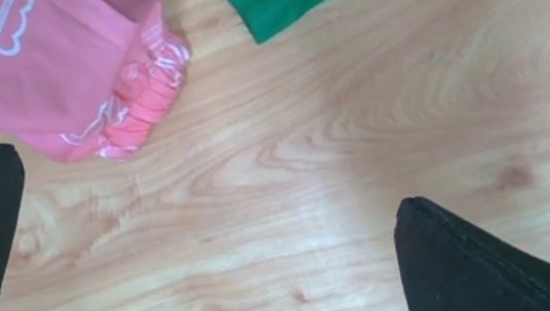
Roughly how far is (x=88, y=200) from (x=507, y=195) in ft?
0.768

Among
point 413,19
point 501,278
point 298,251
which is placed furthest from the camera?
point 298,251

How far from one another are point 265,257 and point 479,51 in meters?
0.160

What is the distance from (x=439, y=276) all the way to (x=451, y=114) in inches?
10.30

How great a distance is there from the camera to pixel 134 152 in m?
0.397

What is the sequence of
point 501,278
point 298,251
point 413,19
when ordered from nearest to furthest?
point 501,278
point 413,19
point 298,251

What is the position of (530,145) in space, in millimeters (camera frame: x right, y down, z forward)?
(129, -6, 369)

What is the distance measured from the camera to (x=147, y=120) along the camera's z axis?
37.9 centimetres

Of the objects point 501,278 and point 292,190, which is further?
point 292,190

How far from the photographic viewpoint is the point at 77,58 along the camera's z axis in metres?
0.291

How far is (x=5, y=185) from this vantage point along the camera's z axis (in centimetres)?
14.4

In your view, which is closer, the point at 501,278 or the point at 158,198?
the point at 501,278

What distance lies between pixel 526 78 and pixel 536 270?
0.930 ft

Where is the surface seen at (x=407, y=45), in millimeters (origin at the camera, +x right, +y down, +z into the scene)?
(69, -59, 371)

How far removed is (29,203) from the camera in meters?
0.412

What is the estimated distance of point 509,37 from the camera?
364 millimetres

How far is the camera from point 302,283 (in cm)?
39.5

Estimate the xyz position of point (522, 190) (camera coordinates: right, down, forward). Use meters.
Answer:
(0.126, 0.017, 0.373)

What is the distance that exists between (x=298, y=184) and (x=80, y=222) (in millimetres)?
134

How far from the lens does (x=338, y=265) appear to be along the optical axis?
39.1cm

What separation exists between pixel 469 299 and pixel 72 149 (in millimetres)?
262

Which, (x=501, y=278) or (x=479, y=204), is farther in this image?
(x=479, y=204)

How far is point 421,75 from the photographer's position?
0.372 meters
